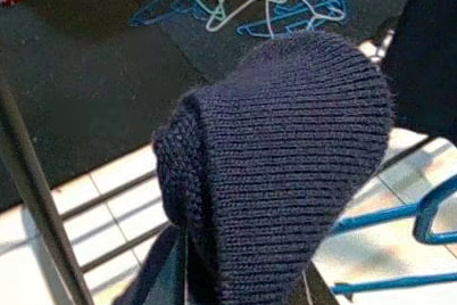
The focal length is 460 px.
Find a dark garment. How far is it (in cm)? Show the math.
Pixel: (267, 150)
Edge pixels: (158, 167), (317, 247)
Apparent size = √((317 - 158)² + (247 - 167)²) = 178 px
Actual size ≈ 3.0 cm
Depth = focal length × actual size / apparent size = 460 × 3.0 / 178 = 7.8 cm
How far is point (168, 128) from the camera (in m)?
0.086
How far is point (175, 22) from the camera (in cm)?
133.3
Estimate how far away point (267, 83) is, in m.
0.084
